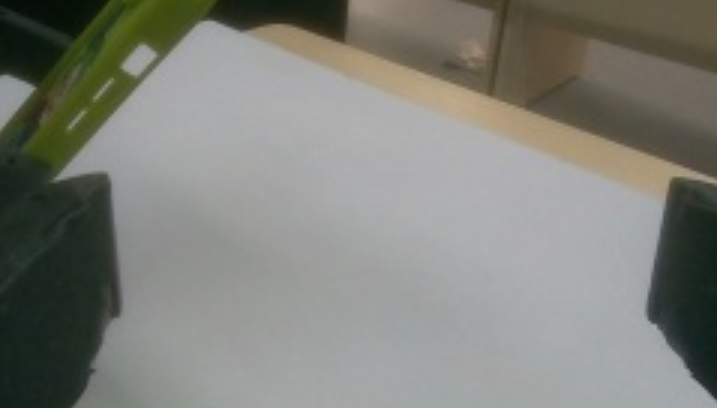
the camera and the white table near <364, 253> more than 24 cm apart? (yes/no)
yes
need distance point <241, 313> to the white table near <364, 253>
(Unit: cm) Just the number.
7.9
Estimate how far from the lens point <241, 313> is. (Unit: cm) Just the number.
31.6
